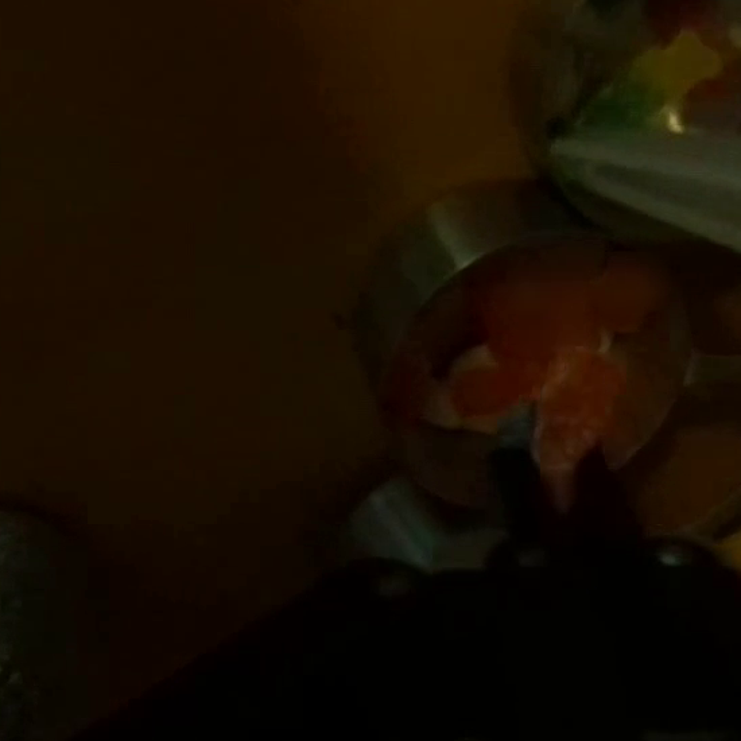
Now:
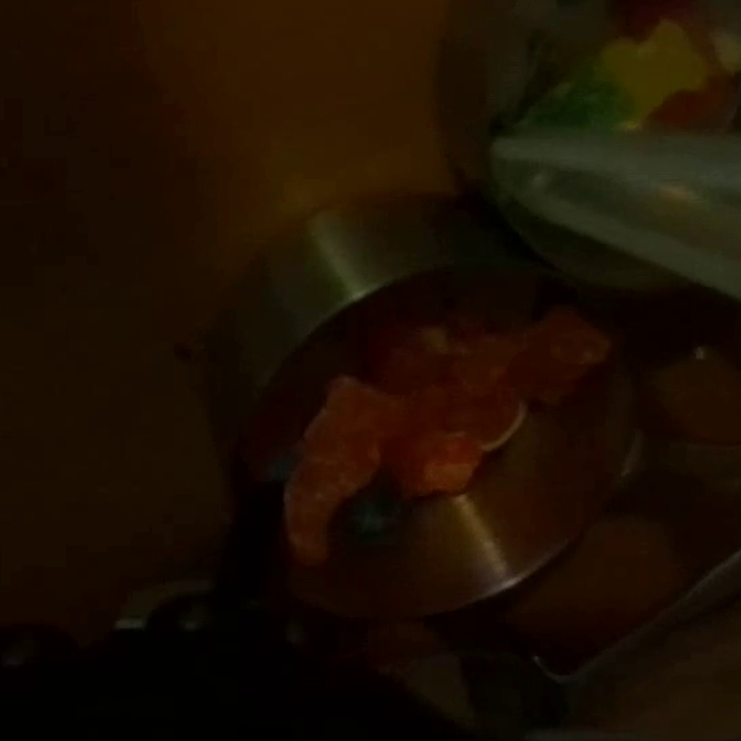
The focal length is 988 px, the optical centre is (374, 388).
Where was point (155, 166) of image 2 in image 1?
[308, 184]
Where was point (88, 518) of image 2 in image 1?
[280, 448]
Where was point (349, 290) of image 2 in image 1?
[457, 261]
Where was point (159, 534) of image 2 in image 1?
[333, 457]
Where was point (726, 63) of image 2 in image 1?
out of view
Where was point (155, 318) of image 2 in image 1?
[317, 294]
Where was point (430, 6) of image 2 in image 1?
[501, 39]
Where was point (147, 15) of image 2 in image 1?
[294, 78]
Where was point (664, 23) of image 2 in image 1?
[686, 27]
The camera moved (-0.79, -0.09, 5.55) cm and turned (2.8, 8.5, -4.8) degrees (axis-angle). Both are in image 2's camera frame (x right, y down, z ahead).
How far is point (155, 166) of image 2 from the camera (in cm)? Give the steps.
Same point in image 1: (308, 184)
Lens distortion: small
With the camera's turn undone = (308, 184) rotated by (-2.8, -8.5, 4.8) degrees = (175, 219)
Shift in y = 219 - 166 = 53 px
Pixels from centre = 219 - 388 = -169 px
Depth = (focal length * move down - pixels from centre * move ahead) / shift = (988 * (-0.09) - (-169) * 5.55) / 53 = (-88.92 - (-937.95)) / 53 = 849.03 / 53 = 16.0 cm
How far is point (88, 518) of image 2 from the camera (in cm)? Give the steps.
Same point in image 1: (280, 448)
Lens distortion: small
With the camera's turn undone = (280, 448) rotated by (-2.8, -8.5, 4.8) degrees = (121, 484)
Shift in y = 484 - 518 = -34 px
Pixels from centre = 484 - 388 = 96 px
Depth = (focal length * move down - pixels from centre * move ahead) / shift = (988 * (-0.09) - 96 * 5.55) / (-34) = (-88.92 - 532.8) / (-34) = -621.72 / (-34) = 18.3 cm
